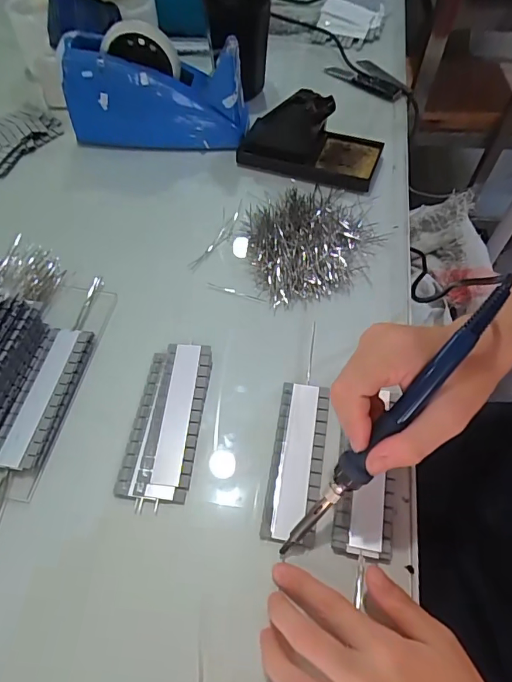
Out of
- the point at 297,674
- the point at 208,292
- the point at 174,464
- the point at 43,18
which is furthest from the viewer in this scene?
the point at 43,18

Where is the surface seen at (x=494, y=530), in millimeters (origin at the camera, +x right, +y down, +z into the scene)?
(229, 183, 453)

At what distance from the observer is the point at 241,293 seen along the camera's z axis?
457mm

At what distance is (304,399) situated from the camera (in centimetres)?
38.6

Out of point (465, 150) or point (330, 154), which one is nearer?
point (330, 154)

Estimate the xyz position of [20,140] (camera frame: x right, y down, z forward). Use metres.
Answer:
(-0.292, -0.248, 0.567)

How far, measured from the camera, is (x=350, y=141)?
0.570 metres

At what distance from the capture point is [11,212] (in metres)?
0.515

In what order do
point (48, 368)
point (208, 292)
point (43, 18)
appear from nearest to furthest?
point (48, 368)
point (208, 292)
point (43, 18)

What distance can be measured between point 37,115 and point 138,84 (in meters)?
0.171

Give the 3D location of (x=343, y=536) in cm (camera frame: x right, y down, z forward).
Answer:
(6.1, 13.7, 32.4)

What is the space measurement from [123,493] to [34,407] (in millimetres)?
106

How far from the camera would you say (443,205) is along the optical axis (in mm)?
1033

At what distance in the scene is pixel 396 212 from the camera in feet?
1.704

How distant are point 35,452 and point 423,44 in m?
1.292

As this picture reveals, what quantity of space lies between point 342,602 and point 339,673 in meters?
0.040

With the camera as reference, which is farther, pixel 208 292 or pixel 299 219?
pixel 299 219

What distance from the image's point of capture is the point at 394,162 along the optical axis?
56.6 centimetres

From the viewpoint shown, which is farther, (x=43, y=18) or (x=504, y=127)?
(x=504, y=127)

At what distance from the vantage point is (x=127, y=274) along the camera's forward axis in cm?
45.7

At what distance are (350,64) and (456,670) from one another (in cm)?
73.3

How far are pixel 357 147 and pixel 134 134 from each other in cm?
27.0

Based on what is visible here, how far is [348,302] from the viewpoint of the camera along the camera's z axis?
1.510 ft
